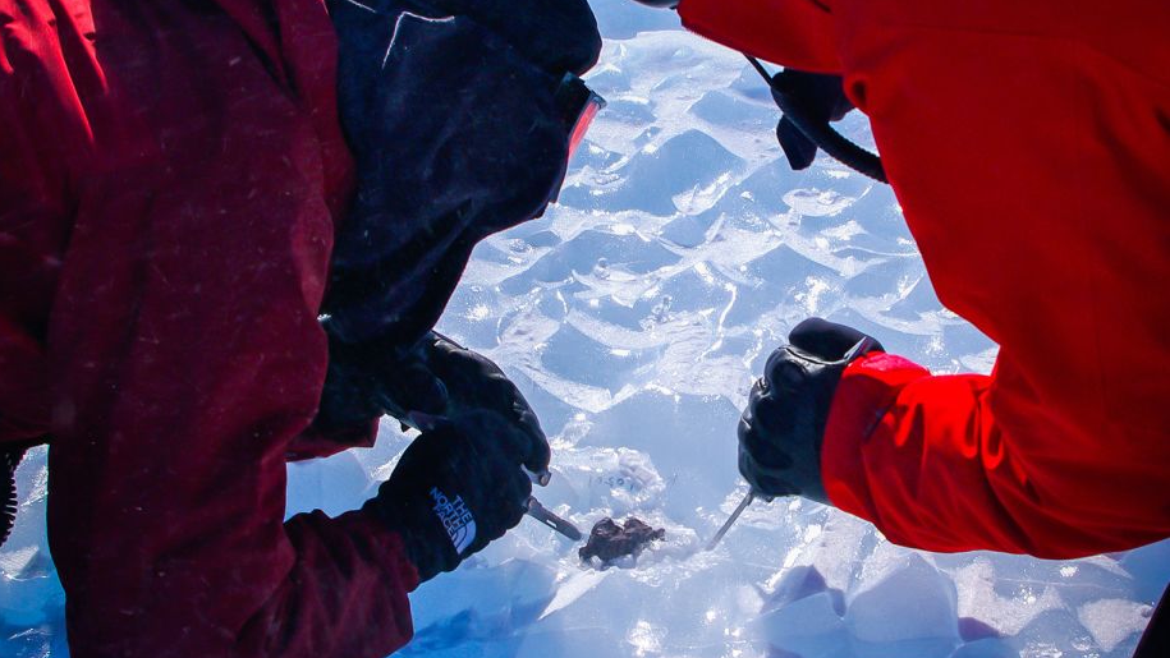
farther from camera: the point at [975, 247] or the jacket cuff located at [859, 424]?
jacket cuff located at [859, 424]
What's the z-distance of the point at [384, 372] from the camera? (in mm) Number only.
1128
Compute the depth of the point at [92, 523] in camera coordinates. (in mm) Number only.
865
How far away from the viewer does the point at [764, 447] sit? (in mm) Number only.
1170
